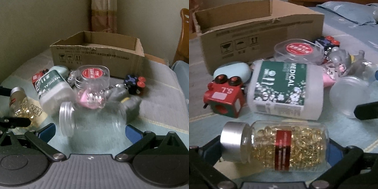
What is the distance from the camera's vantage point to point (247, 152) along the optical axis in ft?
0.42

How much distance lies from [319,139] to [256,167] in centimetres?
6.9

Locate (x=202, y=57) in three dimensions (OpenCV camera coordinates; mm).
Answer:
(-169, -79, 300)

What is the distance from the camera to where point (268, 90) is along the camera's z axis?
0.564 ft

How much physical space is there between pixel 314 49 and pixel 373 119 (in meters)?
0.14

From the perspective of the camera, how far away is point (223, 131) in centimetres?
12.4

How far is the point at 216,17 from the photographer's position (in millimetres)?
397

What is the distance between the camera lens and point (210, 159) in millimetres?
102

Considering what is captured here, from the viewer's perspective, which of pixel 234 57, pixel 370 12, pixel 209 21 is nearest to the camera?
pixel 234 57

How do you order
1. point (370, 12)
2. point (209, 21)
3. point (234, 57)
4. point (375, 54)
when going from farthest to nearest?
1. point (370, 12)
2. point (209, 21)
3. point (375, 54)
4. point (234, 57)

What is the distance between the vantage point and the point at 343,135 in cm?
18.0

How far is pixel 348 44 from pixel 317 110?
0.961 feet

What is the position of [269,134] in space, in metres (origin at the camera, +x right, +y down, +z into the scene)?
(-0.011, 0.032, 0.129)

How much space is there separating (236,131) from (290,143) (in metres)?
0.04

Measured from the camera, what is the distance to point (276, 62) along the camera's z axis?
19.2 cm

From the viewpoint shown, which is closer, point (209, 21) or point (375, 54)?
point (375, 54)

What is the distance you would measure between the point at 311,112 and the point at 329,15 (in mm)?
1066

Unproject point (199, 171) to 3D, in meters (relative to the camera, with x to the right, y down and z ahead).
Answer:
(-0.041, 0.038, 0.065)

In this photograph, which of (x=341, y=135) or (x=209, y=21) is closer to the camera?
(x=341, y=135)

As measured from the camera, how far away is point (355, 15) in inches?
37.13

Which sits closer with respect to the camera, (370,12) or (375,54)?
(375,54)

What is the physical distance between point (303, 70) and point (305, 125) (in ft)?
0.23

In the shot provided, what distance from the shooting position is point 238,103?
0.624 ft
